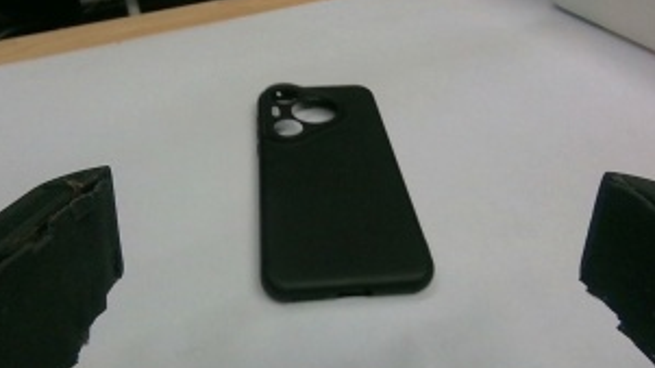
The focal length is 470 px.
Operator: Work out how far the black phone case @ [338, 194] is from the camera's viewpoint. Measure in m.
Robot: 0.244 meters
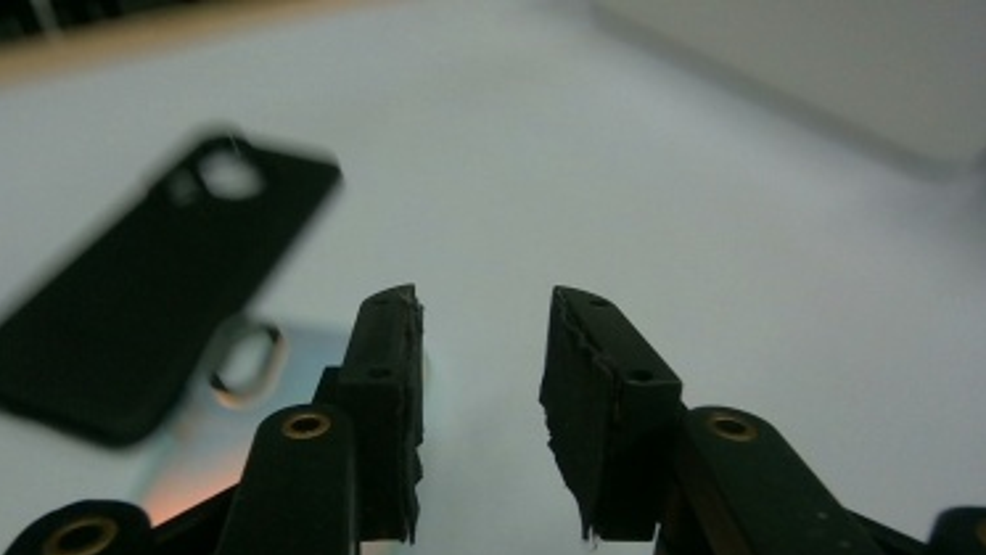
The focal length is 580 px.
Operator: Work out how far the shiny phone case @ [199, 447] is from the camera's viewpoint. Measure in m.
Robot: 0.171 meters
